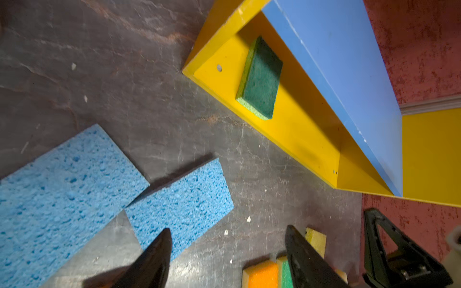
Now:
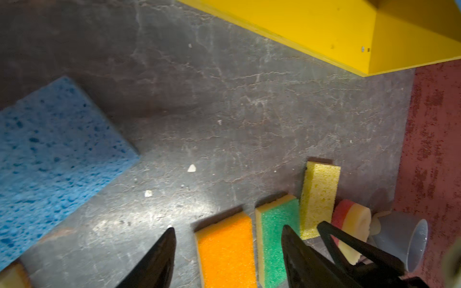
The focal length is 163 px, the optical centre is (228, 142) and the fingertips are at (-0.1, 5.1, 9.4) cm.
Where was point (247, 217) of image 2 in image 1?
[274, 264]
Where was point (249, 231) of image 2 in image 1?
[276, 275]
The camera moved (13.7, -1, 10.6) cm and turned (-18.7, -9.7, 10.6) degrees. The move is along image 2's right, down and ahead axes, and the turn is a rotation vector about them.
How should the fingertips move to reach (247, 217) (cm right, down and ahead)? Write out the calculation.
Match in image 1: (274, 264)
Lens distortion: small
Without the rotation = (274, 264) rotated by (18.7, 9.7, -10.6) degrees = (311, 189)
Parallax in x = 311 − 247 = 64 px
Pixels from centre = 311 − 228 = 83 px
Depth = (focal length × move right − pixels from centre × move ahead) / parallax = (163 × 13.7 − 83 × 10.6) / 64 = (2233.1 − 879.8) / 64 = 1353.3 / 64 = 21.1 cm
Right of the camera ≈ 2.4 cm
Down from the camera ≈ 9.1 cm
From the fingertips = (right, down, depth) − fingertips = (2.4, 9.1, 21.1) − (-0.1, 5.1, 9.4) = (2.5, 4.0, 11.7) cm
Between the fingers? no
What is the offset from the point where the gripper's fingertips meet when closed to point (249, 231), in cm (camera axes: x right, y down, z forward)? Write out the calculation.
Match in image 1: (276, 275)
Lens distortion: small
Without the rotation = (276, 275) rotated by (18.7, 9.7, -10.6) degrees = (314, 197)
Parallax in x = 314 − 249 = 65 px
Pixels from centre = 314 − 228 = 86 px
Depth = (focal length × move right − pixels from centre × move ahead) / parallax = (163 × 13.7 − 86 × 10.6) / 65 = (2233.1 − 911.6) / 65 = 1321.5 / 65 = 20.3 cm
Right of the camera ≈ 2.6 cm
Down from the camera ≈ 10.4 cm
From the fingertips = (right, down, depth) − fingertips = (2.6, 10.4, 20.3) − (-0.1, 5.1, 9.4) = (2.7, 5.3, 10.9) cm
Between the fingers? no
